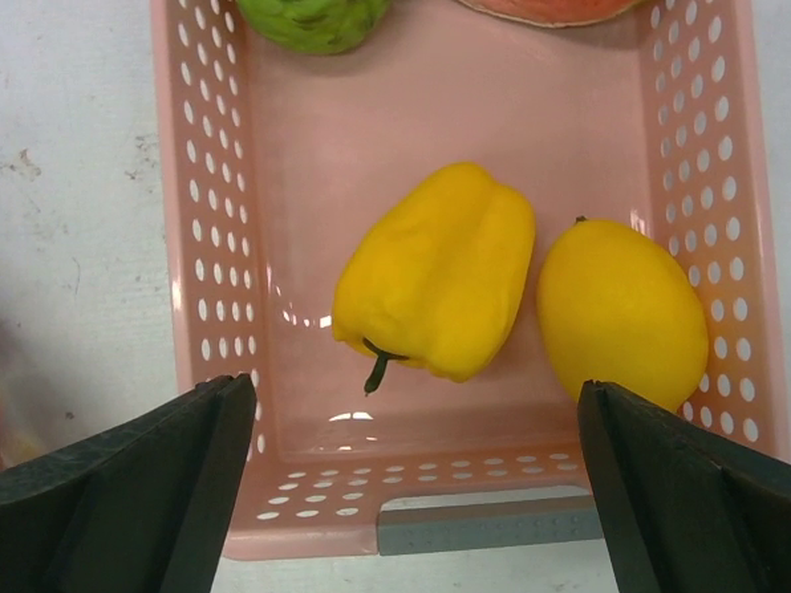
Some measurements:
Euclidean distance to the gripper's fingertips: which is larger, that of the pink slatted basket at x=604, y=113 or that of the yellow pepper? Name the object.
the pink slatted basket
The green round fruit at x=319, y=27 vs. the lemon: which is closer to the gripper fingertips?
the lemon
